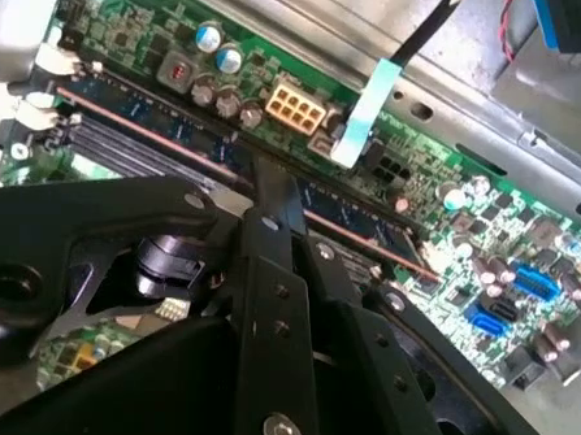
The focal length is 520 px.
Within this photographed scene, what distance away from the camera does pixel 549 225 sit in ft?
0.690

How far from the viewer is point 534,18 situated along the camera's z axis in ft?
0.612

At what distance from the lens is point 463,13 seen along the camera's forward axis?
0.187 metres

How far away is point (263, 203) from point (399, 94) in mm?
86

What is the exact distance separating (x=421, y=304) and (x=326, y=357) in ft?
0.474

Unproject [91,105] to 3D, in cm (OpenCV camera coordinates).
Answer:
(-6.0, -3.4, 14.9)

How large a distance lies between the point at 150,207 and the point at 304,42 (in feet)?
0.342

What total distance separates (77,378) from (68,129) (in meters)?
0.130

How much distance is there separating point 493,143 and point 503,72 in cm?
2.8

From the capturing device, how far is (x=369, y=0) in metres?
0.181

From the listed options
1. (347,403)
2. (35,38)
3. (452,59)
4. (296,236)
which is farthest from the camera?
(452,59)

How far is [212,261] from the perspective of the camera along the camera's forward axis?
4.49 inches

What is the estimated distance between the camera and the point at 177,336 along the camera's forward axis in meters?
0.081

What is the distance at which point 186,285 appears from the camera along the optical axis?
0.110 metres

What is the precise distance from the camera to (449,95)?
19.9cm

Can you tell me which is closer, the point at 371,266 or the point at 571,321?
the point at 371,266

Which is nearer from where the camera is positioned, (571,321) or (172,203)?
(172,203)

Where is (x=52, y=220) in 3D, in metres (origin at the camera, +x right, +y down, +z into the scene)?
(-0.039, 0.000, 0.081)

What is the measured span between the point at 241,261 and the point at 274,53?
95mm

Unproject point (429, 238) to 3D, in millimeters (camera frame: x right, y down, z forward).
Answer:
(55, 8, 210)

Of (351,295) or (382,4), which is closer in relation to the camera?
(351,295)

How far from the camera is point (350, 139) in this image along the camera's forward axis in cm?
16.8

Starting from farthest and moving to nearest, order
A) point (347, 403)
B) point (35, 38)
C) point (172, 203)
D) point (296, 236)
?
point (35, 38)
point (296, 236)
point (172, 203)
point (347, 403)
